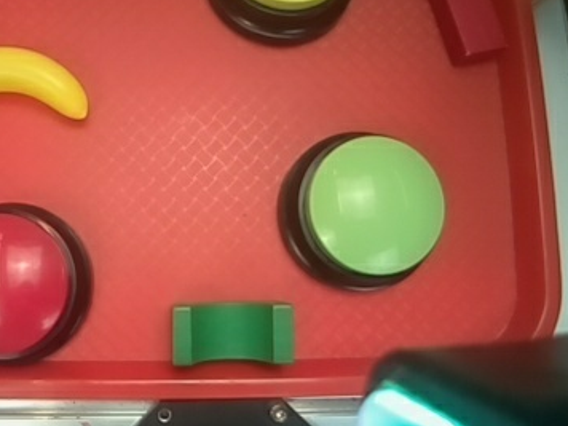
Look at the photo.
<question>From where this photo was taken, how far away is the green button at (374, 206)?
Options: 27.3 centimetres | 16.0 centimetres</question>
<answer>27.3 centimetres</answer>
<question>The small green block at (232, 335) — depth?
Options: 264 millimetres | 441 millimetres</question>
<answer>264 millimetres</answer>
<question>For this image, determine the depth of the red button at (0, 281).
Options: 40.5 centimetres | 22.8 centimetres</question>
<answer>22.8 centimetres</answer>
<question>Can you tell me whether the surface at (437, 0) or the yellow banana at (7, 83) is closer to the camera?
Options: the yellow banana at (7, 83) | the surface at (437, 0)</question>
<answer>the yellow banana at (7, 83)</answer>
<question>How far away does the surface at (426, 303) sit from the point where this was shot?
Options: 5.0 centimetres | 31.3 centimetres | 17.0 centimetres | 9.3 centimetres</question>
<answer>31.3 centimetres</answer>
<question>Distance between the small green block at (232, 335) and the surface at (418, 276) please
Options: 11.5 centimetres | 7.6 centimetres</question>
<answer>11.5 centimetres</answer>
